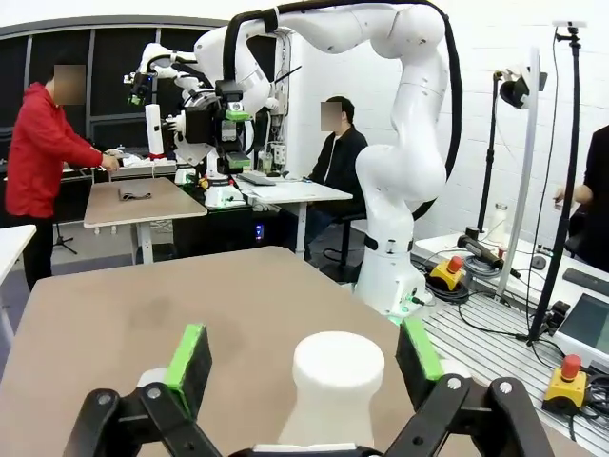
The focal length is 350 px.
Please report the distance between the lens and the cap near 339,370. About 0.17 metres
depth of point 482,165 About 2.54 metres
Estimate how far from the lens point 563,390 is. About 0.44 metres
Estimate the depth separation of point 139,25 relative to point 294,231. About 0.99 metres
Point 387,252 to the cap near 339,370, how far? About 0.62 metres
